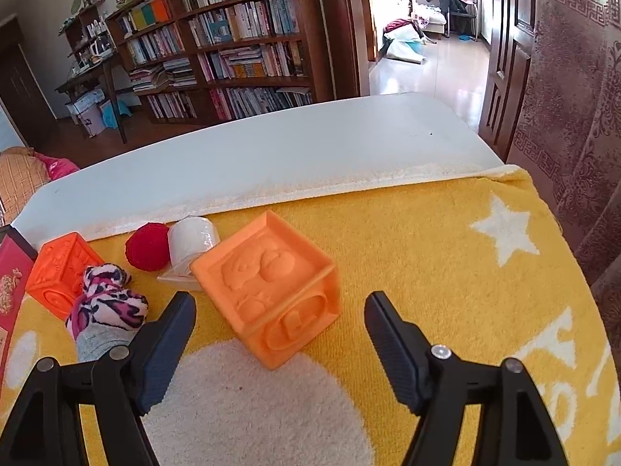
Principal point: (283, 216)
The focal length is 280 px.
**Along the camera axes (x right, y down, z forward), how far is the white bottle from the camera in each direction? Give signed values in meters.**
(-0.056, 0.013, 0.176)

